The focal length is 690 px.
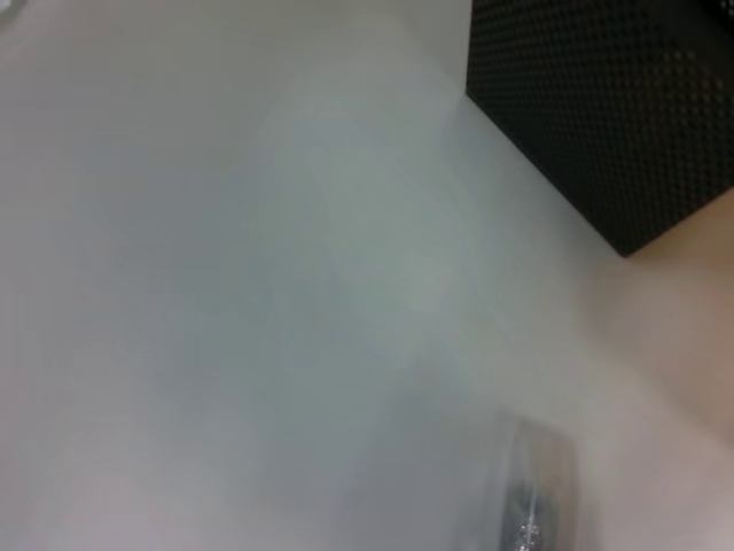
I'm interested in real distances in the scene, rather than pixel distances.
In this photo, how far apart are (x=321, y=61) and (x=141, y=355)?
0.357ft

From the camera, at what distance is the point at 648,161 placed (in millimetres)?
147

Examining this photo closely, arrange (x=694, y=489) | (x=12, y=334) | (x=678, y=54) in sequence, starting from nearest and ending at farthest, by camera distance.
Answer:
(x=678, y=54) < (x=694, y=489) < (x=12, y=334)

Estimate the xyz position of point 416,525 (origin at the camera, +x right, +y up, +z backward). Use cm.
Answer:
(1.2, -7.2, -20.1)

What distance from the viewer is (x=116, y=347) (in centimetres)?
21.8

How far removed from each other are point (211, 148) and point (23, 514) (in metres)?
0.126

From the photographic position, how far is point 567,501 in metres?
0.198

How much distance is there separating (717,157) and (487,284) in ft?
0.299

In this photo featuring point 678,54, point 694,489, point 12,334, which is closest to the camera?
point 678,54

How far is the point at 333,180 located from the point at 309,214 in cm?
1.3

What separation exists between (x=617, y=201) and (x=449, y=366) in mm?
67

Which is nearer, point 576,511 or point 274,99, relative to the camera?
point 576,511

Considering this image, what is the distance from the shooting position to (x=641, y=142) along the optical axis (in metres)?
0.144

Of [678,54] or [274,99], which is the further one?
[274,99]

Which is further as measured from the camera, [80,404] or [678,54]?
[80,404]

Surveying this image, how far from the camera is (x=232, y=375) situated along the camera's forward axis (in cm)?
21.3

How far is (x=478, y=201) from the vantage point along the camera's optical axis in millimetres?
212

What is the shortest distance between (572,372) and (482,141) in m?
0.075

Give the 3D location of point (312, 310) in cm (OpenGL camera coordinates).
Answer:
(-1.9, -1.0, -21.3)

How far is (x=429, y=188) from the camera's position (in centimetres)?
21.4

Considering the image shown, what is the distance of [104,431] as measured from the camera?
21.4 cm

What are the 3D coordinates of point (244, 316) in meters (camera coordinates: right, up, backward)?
(-0.040, -0.012, -0.215)

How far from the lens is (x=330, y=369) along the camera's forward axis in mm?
210
